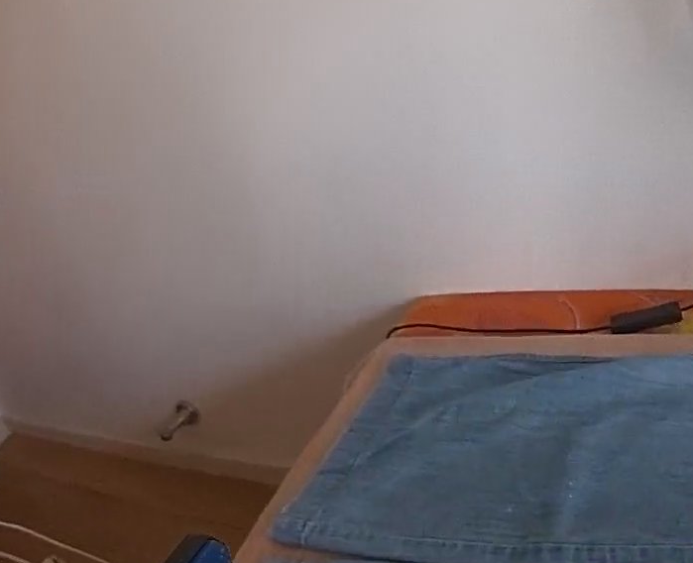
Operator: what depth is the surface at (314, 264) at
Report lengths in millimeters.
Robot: Roughly 756 mm.
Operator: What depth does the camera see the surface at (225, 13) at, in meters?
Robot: Depth: 0.639 m.
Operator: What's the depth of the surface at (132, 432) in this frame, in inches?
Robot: It's roughly 45.3 in from the lens.
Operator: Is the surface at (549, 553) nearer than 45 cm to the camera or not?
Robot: yes
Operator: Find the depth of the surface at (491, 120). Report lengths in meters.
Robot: Estimated at 0.578 m.
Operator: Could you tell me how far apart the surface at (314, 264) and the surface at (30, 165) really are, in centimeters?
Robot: Just about 54.1 cm.
